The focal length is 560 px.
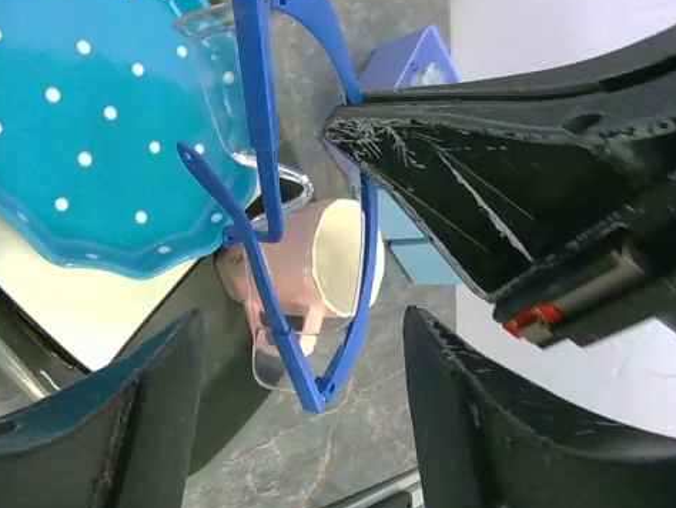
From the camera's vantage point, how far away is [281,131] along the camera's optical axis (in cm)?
51.0

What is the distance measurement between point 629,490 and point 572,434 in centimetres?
2.4

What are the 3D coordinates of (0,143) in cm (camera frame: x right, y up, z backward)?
(-16.9, 5.5, -26.9)

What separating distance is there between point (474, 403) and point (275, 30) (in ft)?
1.601

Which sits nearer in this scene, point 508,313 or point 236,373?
point 508,313

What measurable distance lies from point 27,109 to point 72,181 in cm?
4.2

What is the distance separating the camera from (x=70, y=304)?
0.996 ft

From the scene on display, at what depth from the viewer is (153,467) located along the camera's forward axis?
0.324ft

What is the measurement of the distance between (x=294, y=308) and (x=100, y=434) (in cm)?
31.0

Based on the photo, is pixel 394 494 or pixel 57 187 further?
pixel 394 494

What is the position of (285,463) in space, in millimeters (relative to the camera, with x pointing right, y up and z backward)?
(-46, -184, -490)

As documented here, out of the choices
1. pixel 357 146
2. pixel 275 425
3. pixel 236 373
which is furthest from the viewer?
pixel 275 425

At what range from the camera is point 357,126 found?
18.1 cm

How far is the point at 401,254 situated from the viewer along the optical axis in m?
0.644

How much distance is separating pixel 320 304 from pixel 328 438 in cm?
22.3

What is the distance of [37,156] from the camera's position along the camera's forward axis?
0.929 feet

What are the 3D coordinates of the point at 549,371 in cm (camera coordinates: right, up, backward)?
(28.0, -15.6, -75.1)

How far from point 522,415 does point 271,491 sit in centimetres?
43.9

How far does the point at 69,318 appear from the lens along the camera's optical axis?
0.990ft

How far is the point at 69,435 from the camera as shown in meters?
0.070

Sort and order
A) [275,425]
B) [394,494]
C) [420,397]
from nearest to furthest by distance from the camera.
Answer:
[420,397] → [275,425] → [394,494]

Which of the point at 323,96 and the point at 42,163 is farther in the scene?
the point at 323,96

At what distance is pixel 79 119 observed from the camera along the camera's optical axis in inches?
11.88
